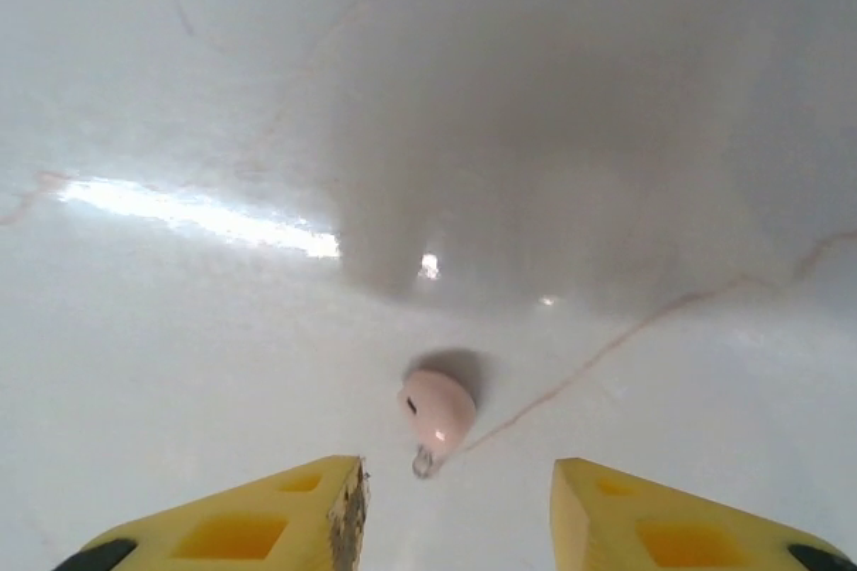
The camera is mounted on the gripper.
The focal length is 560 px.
the partly hidden pink earbud at pixel column 439, row 407 depth (from camera): 12.0 centimetres.
L/R offset to the partly hidden pink earbud at pixel column 439, row 407: Left: 0.4 centimetres.
